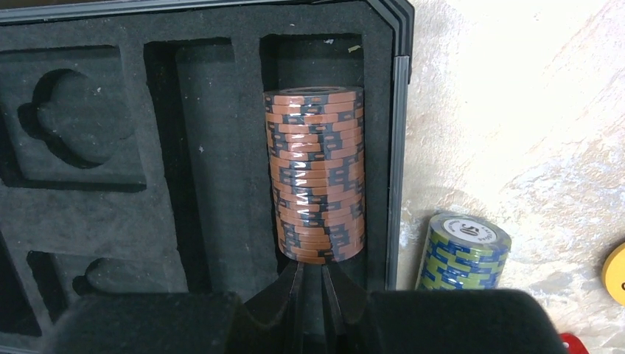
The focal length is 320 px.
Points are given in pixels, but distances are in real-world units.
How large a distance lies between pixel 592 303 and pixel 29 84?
33.7cm

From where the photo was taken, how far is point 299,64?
0.143 meters

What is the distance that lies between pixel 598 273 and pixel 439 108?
13.3 centimetres

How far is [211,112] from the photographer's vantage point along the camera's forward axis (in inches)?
6.26

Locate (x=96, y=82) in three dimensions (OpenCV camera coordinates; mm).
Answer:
(-110, -49, 158)

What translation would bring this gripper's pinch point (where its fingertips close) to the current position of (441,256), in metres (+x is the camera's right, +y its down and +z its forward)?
(0.064, 0.002, 0.014)

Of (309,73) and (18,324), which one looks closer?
(309,73)

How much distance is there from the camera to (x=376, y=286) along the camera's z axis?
15.2 centimetres

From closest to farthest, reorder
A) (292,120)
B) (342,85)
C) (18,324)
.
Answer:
(292,120) < (342,85) < (18,324)

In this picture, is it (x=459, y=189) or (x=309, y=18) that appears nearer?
(x=309, y=18)

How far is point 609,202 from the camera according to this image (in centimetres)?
16.7

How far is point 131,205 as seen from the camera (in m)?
0.160

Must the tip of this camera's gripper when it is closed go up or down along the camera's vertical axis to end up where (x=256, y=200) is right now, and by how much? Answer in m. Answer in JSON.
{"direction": "up", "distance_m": 0.027}

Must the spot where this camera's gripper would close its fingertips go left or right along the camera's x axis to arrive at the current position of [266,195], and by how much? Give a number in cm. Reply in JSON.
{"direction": "left", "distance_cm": 2.1}

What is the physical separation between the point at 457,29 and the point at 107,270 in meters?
0.251

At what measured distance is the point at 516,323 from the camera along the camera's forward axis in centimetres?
3.2

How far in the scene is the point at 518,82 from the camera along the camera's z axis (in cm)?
15.7

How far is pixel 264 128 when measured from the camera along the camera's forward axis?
0.136 meters

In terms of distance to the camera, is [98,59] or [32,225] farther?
[32,225]

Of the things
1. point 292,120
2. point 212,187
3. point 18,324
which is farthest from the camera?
point 18,324

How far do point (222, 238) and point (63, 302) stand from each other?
130mm

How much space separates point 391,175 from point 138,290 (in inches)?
7.21

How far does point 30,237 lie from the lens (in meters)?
0.182

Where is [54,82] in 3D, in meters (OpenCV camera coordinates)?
(-0.141, -0.052, 0.169)

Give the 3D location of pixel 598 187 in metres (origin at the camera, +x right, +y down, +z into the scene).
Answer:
(0.147, 0.003, 0.166)

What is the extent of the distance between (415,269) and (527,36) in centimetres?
14.0

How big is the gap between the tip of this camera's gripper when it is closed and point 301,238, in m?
0.022
